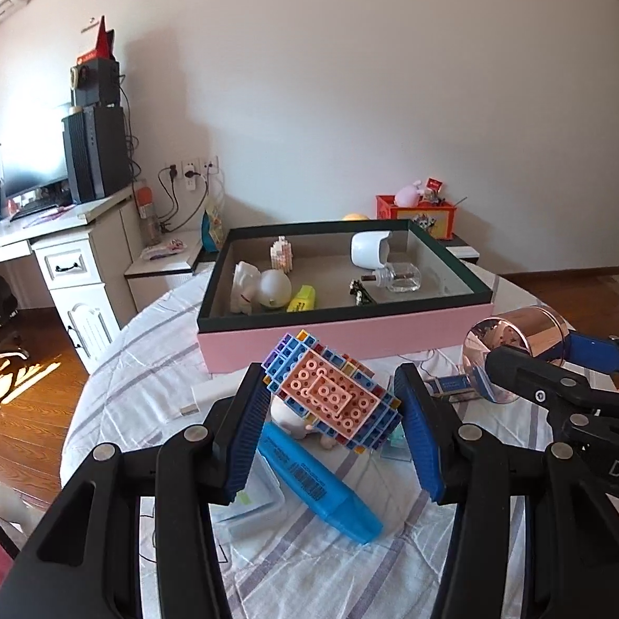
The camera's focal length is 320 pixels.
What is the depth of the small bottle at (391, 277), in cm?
41.4
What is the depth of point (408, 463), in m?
0.20
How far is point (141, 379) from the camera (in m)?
0.26
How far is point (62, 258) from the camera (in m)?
0.85
